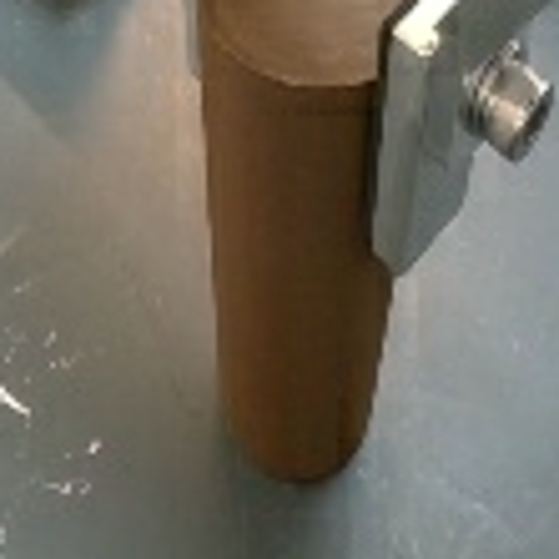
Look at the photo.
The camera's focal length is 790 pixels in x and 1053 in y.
Let me know the depth of pixel (62, 108). (Unit: mm) Roughly is fine. Tell me briefly.
Roughly 248mm.

How far away does pixel (234, 344) sit from the point where this was shot, in mm? Roughly is fine. Tell me briefly.
Pixel (234, 344) sits about 171mm away.

Depth of pixel (496, 229) from the viewer, in mm? Roughly is fine. Tell me briefly.
Pixel (496, 229) sits about 234mm away.

If you stretched a string from pixel (62, 108) straight to pixel (355, 344), how long would it be, in mm? Roughly is fine. Tell me briefly.
About 130mm apart.

hey which is further back, pixel (485, 339) or pixel (355, 344)
Tell me briefly.
Pixel (485, 339) is further.

What's the camera's distance to pixel (480, 259), in mm? Roughly is fine. Tell me briefly.
Roughly 229mm.

Estimate the true distance between pixel (496, 229) and pixel (314, 249). (Unit: mm) Roughly is fine. Tell me briefly.
111mm

